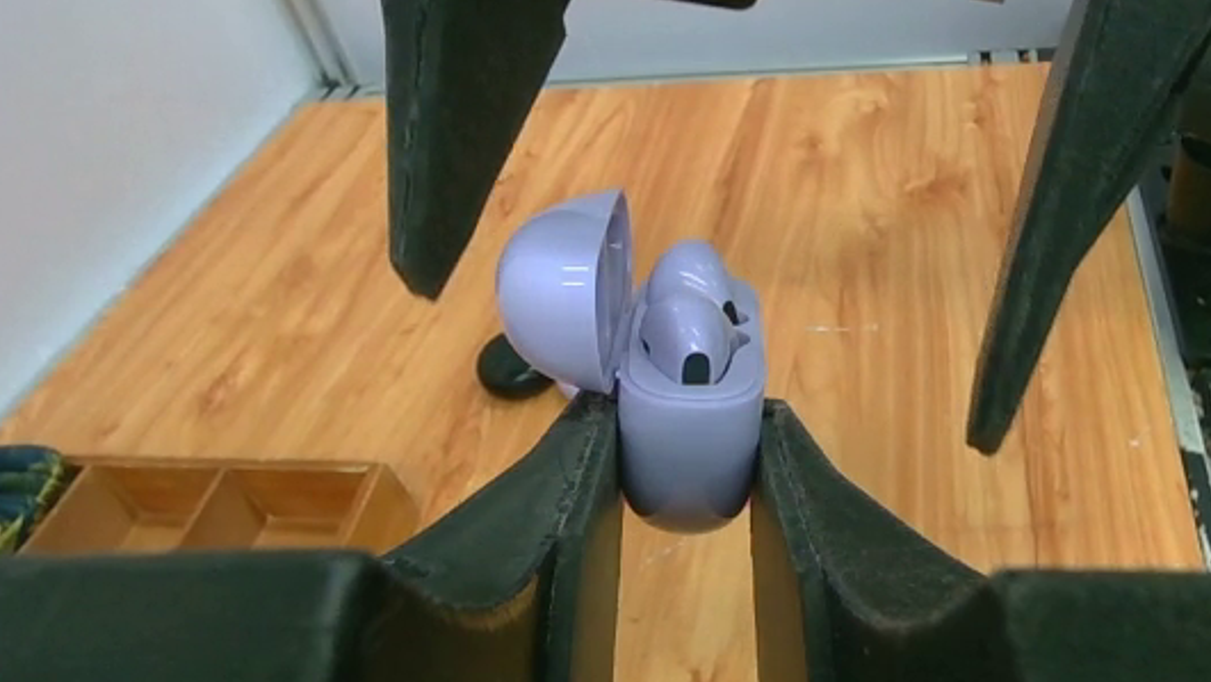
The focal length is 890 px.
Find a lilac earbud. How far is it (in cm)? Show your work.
Pixel: (685, 334)
Edges: (641, 321), (730, 350)
Apparent size = √((730 - 641)² + (350 - 321)²) = 94 px
Real size ≈ 1.4 cm
Distance = focal length · real size / apparent size = 890 · 1.4 / 94 = 13.3 cm
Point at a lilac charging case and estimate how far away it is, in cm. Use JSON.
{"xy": [573, 311], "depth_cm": 11.7}
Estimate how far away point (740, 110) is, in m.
0.706
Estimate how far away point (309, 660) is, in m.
0.035
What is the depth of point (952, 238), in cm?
55.1
